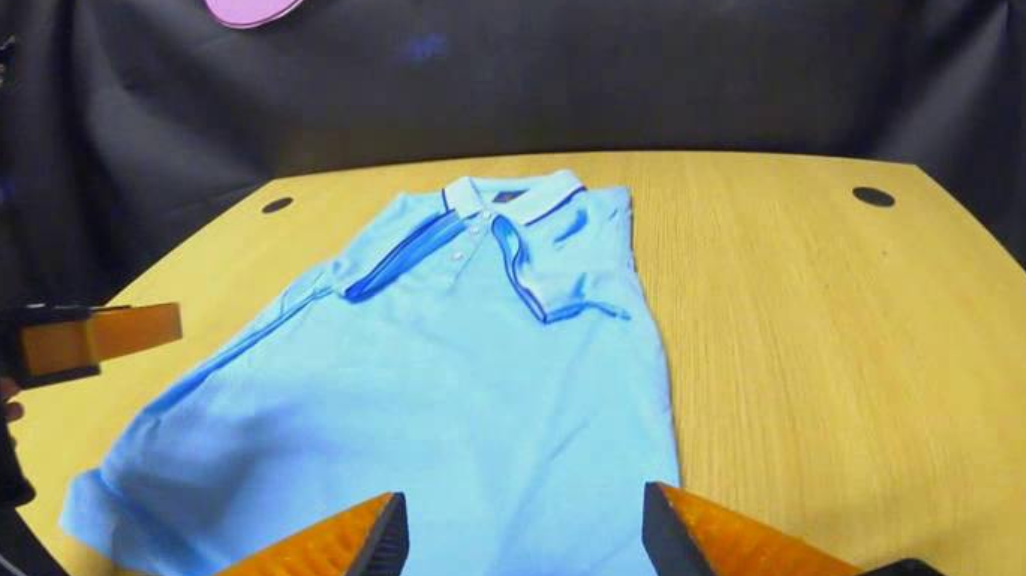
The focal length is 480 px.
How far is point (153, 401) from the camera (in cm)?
31.3
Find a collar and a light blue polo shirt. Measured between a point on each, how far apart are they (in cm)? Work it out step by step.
Collar: at (548, 189), depth ≈ 53.7 cm
Light blue polo shirt: at (441, 376), depth ≈ 31.3 cm
Offset in the image plane ≈ 21.7 cm
Depth offset = 53.7 - 31.3 = 22.4 cm
Straight-line distance = √(offset in the image plane² + depth offset²) = √(21.7² + 22.4²) = 31.2 cm
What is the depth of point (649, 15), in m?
0.491
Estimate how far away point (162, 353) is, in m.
0.386
